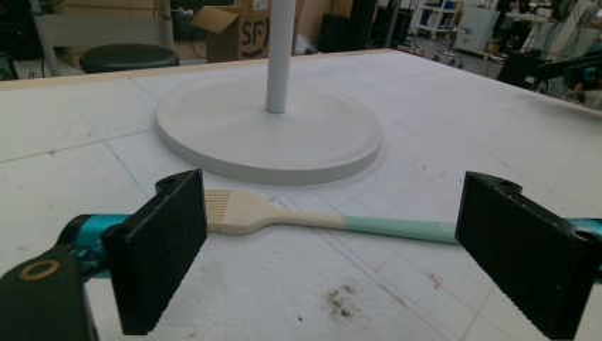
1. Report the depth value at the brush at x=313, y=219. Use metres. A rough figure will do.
0.19m
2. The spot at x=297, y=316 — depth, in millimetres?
136mm
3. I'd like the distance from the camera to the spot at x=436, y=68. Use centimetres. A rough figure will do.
63cm
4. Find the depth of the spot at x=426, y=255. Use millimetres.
179mm
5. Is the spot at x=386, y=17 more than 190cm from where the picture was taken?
Yes
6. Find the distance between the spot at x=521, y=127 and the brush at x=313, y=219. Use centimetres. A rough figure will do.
36cm
